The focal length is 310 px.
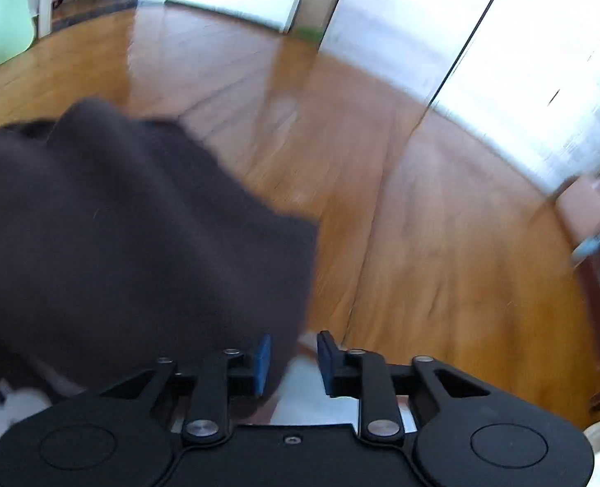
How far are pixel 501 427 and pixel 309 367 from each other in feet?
0.791

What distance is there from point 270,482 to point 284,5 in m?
1.376

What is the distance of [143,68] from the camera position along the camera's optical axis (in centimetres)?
59.0

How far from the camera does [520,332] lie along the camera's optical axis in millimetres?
424

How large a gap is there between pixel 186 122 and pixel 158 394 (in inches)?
20.44

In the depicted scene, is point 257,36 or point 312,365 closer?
point 312,365

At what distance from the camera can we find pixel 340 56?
1013 millimetres

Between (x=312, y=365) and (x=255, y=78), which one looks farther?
(x=255, y=78)

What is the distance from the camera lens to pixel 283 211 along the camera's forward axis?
0.415 meters

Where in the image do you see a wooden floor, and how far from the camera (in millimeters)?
[420, 231], 489 millimeters

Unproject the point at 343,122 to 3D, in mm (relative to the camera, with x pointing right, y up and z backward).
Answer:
(97, 272, -648)

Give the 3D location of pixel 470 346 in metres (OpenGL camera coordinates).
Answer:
(0.244, -0.141, -0.371)

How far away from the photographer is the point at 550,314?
1.623ft

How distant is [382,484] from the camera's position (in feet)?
0.124

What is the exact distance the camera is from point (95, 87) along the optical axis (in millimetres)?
499

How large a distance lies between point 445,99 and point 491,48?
11.51 inches

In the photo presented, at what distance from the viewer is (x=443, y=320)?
0.385 meters
